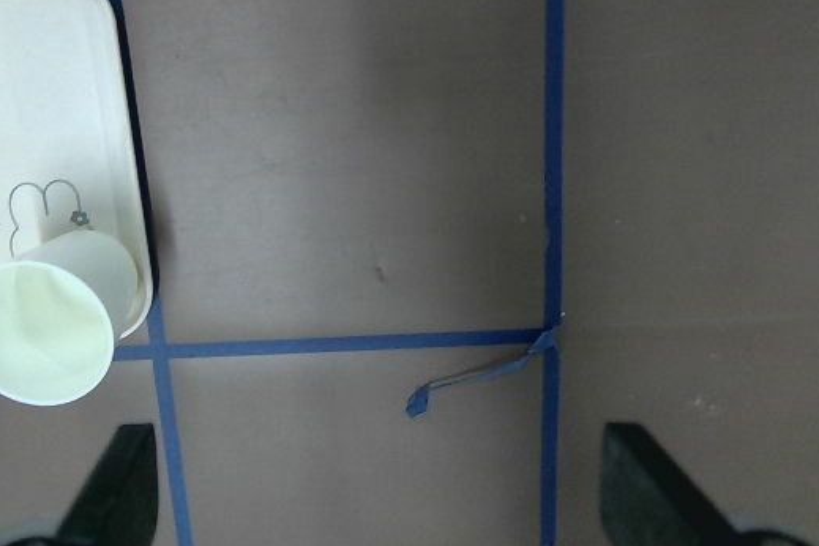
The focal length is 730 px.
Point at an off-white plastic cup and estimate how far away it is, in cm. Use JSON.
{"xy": [43, 321], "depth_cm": 42.6}
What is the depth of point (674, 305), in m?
0.437
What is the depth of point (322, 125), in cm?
41.4
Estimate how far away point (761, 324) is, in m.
0.440
